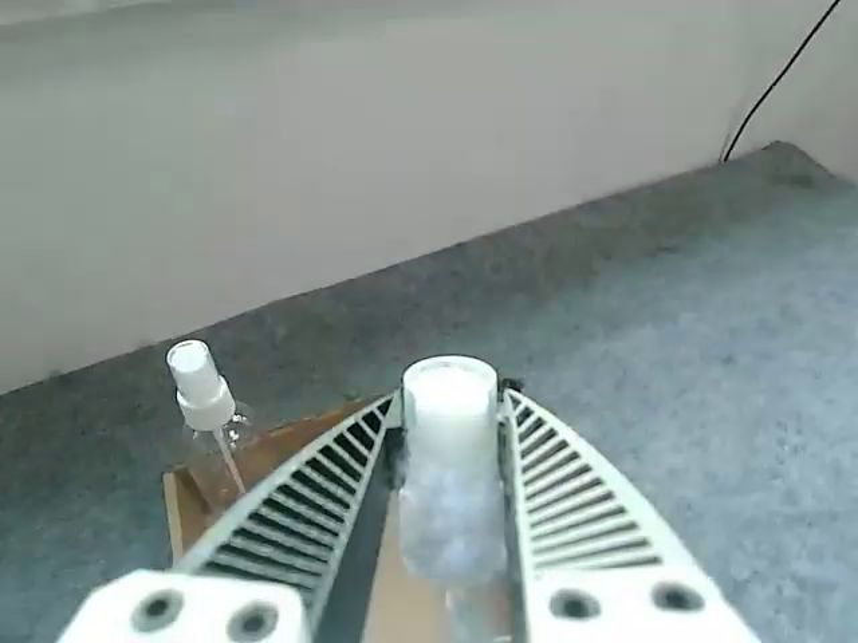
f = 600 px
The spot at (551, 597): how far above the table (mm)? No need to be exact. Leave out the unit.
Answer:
250
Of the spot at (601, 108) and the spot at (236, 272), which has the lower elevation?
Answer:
spot at (236, 272)
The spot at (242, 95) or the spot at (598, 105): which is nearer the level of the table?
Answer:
spot at (598, 105)
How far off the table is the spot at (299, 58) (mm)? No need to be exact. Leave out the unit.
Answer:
186
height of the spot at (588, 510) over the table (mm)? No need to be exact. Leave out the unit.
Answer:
238
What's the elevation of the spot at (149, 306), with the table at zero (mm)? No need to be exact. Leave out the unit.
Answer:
34
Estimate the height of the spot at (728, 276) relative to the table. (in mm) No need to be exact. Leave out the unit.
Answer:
0
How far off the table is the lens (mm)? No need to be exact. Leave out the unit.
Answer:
325
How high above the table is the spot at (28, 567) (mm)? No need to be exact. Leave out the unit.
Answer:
0
